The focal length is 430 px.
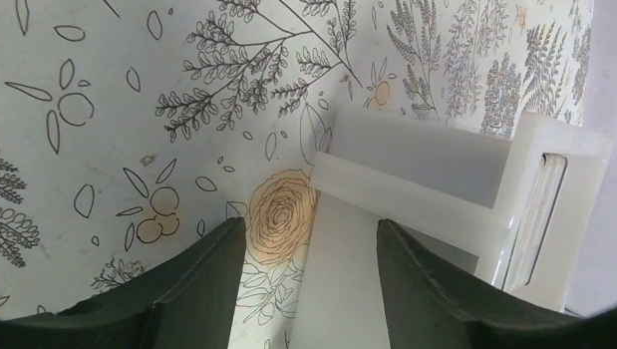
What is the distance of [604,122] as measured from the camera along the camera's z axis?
47.5cm

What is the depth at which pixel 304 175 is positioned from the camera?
168mm

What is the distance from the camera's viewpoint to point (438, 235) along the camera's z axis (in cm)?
13.0

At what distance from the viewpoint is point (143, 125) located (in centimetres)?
11.7

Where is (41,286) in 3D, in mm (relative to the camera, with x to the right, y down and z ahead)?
(-69, 29, 111)

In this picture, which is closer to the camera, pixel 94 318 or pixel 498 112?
pixel 94 318

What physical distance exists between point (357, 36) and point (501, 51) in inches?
5.65

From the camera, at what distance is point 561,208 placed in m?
0.198

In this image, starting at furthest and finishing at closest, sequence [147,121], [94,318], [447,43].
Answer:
[447,43], [147,121], [94,318]

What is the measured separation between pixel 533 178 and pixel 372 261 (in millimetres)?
64

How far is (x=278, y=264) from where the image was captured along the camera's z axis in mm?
172

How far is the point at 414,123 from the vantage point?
0.149 m

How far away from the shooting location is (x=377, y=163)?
0.158 metres

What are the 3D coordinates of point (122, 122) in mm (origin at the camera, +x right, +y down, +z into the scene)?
(-49, -14, 113)

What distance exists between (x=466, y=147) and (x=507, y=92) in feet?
0.611

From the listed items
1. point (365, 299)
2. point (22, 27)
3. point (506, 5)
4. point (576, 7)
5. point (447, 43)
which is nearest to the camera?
point (22, 27)

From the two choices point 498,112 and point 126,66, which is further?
point 498,112

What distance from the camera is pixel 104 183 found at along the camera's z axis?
0.376 feet

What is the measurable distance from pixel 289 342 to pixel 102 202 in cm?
11.2

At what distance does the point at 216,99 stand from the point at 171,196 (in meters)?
0.033

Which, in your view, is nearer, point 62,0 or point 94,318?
point 94,318

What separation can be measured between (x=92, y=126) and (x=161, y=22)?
0.106ft

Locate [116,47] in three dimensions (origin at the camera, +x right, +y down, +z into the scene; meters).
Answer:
(-0.048, -0.032, 0.107)
